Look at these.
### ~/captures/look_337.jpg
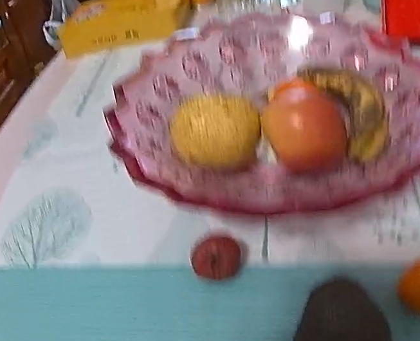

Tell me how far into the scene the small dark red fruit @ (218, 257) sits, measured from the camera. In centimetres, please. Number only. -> 25.7
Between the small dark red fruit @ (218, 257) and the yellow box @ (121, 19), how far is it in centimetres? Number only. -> 40.5
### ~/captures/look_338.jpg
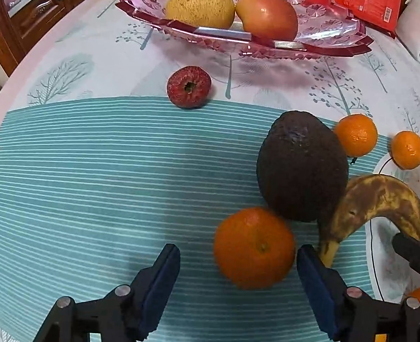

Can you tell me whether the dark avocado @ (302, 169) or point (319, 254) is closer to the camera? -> dark avocado @ (302, 169)
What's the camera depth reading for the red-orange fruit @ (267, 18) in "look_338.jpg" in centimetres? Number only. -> 16.4
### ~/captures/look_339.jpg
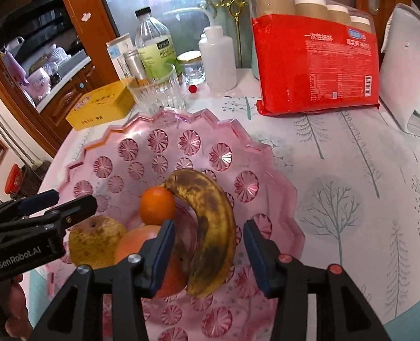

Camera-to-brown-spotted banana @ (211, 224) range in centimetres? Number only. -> 14.1
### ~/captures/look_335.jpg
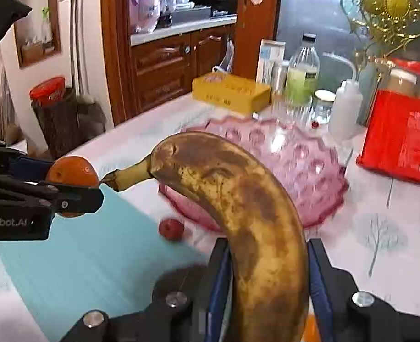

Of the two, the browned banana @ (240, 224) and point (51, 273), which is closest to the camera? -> browned banana @ (240, 224)
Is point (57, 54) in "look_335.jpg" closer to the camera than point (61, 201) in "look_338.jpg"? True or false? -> False
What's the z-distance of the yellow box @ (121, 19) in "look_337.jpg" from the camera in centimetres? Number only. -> 52.4
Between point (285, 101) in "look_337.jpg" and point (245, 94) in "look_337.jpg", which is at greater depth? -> point (245, 94) in "look_337.jpg"
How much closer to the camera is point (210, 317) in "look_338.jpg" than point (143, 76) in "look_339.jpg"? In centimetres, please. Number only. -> 24.4
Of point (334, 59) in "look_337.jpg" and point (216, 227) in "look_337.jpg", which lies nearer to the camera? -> point (216, 227) in "look_337.jpg"
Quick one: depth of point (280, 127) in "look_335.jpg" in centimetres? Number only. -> 48.8
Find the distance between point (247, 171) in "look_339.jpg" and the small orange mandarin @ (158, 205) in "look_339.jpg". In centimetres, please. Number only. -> 9.1
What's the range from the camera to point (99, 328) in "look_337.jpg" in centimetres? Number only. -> 26.3
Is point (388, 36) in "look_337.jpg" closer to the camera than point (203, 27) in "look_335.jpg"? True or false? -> True
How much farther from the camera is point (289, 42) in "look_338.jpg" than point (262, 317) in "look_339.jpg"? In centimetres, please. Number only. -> 3.4
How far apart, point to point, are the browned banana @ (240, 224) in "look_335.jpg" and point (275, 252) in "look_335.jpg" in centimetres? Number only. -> 1.8
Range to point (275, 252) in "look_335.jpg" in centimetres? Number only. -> 9.7
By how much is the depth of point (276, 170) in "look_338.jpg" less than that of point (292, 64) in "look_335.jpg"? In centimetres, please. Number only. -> 49.2
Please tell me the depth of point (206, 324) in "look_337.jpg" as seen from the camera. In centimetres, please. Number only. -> 25.1
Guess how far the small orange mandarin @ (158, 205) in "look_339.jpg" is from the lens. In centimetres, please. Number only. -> 16.5
